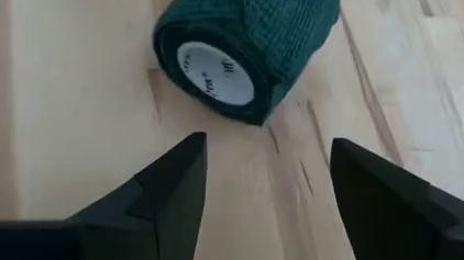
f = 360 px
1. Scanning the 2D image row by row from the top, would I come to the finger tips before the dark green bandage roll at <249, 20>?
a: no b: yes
a
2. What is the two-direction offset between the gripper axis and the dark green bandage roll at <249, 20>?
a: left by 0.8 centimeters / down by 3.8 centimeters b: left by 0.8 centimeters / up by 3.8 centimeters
b
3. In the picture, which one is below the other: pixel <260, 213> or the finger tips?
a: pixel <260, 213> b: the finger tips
a
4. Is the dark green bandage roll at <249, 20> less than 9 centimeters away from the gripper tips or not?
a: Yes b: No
a
